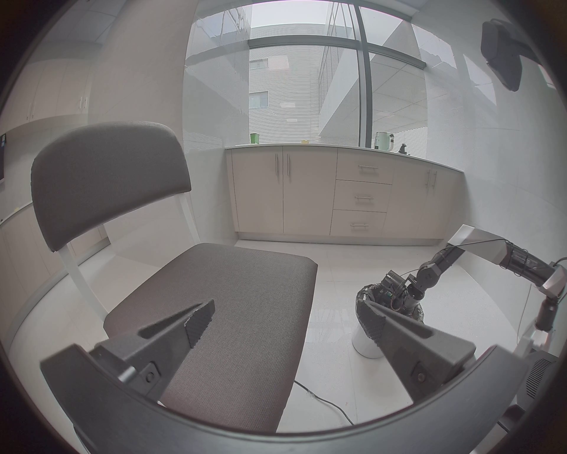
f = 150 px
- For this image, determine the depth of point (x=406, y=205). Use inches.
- Roughly 40.0 inches.
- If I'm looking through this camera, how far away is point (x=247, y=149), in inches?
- I'd estimate 38.9 inches.
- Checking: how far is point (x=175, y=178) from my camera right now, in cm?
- 34.8 centimeters or so.
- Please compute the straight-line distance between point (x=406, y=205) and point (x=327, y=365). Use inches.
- Around 48.0 inches.
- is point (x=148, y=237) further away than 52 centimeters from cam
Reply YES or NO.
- YES
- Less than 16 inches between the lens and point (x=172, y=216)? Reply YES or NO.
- NO
